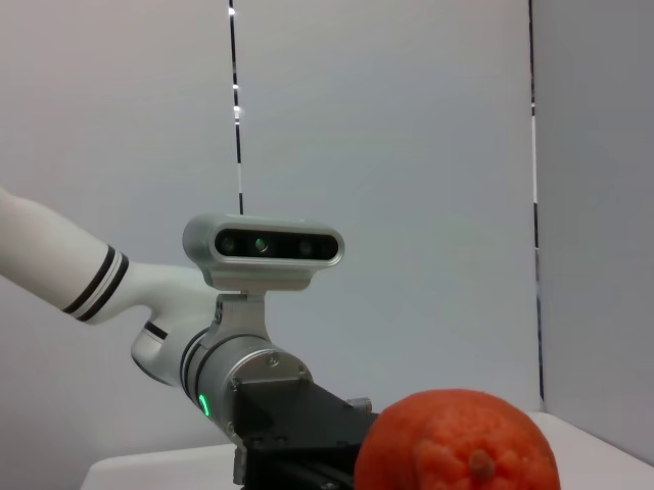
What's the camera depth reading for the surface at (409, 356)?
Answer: 84.6 centimetres
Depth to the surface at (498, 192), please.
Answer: 85.4 centimetres
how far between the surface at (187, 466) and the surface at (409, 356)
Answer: 31.7 centimetres
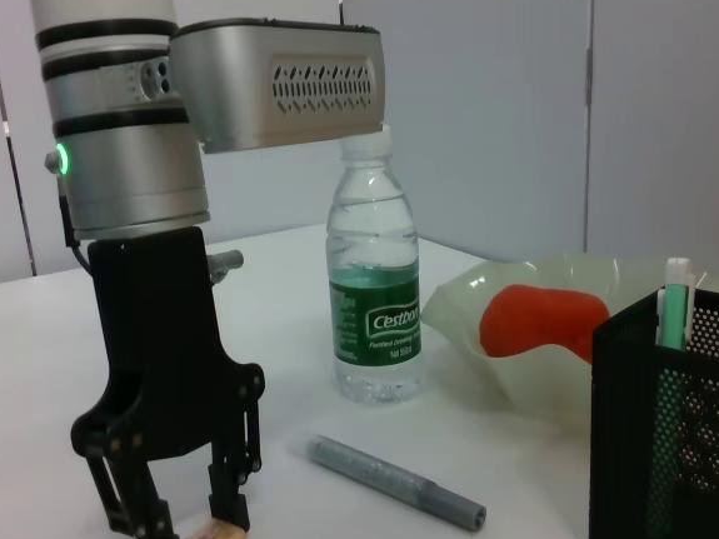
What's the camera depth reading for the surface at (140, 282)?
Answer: 29.0 centimetres
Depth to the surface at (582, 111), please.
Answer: 65.7 centimetres
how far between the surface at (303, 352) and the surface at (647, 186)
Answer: 30.7 centimetres
